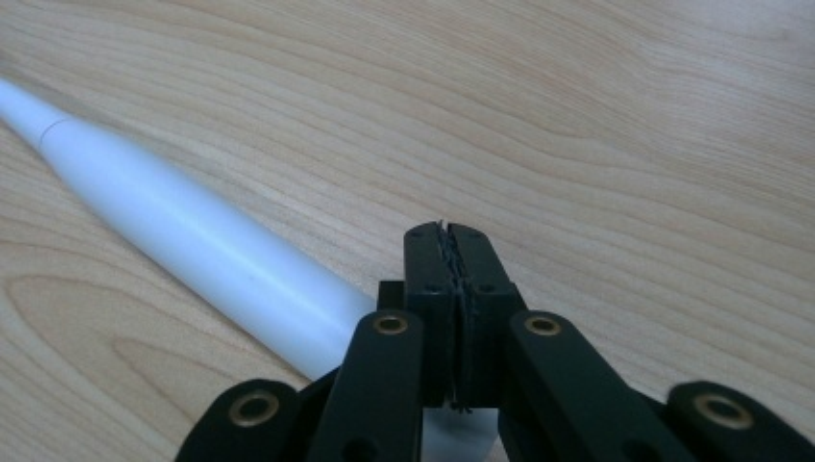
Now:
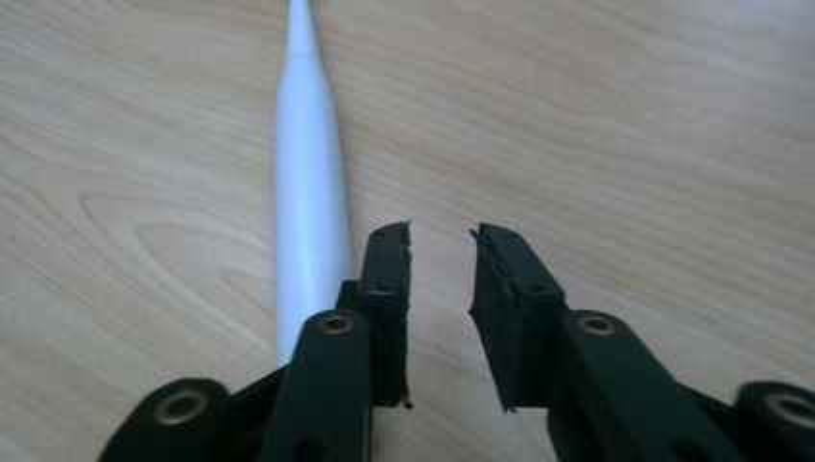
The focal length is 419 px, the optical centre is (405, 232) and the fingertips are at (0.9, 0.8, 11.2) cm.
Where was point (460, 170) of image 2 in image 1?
[415, 205]
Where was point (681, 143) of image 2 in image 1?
[682, 172]
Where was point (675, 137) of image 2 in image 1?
[676, 165]
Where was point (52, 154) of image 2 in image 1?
out of view
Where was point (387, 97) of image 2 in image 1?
[331, 112]
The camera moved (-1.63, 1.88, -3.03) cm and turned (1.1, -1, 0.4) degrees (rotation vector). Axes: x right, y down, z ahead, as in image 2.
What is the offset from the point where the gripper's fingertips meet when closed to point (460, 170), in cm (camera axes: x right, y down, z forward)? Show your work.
In image 1: (415, 205)
Lens distortion: small
Without the rotation = (415, 205) rotated by (-1.1, 1, -0.4) degrees = (422, 213)
Disparity in y = 213 − 170 = 43 px
Pixels from centre = 213 − 232 = -19 px
Depth = (focal length × move down − pixels from centre × move ahead) ÷ disparity = (419 × 1.88 − (-19) × (-3.03)) ÷ 43 = (787.72 − 57.57) ÷ 43 = 730.15 ÷ 43 = 17.0 cm
Right of the camera = (x − centre x) × depth ÷ focal length = (460 − 405) × 17.0 ÷ 419 = 2.2 cm
Down from the camera = (y − centre y) × depth ÷ focal length = (170 − 232) × 17.0 ÷ 419 = -2.5 cm
From the fingertips = (right, down, depth) − fingertips = (2.2, -2.5, 17.0) − (0.9, 0.8, 11.2) = (1.3, -3.3, 5.8) cm
Is that point where the fingertips would close? no
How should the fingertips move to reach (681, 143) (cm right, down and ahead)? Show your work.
In image 1: (682, 172)
Lens distortion: small
Without the rotation = (682, 172) rotated by (-1.1, 1, -0.4) degrees = (691, 178)
Disparity in y = 178 − 143 = 35 px
Pixels from centre = 178 − 232 = -54 px
Depth = (focal length × move down − pixels from centre × move ahead) ÷ disparity = (419 × 1.88 − (-54) × (-3.03)) ÷ 35 = (787.72 − 163.62) ÷ 35 = 624.1 ÷ 35 = 17.8 cm
Right of the camera ≈ 11.9 cm
Down from the camera ≈ -3.8 cm
From the fingertips = (right, down, depth) − fingertips = (11.9, -3.8, 17.8) − (0.9, 0.8, 11.2) = (11.0, -4.6, 6.6) cm
Is that point where the fingertips would close? no
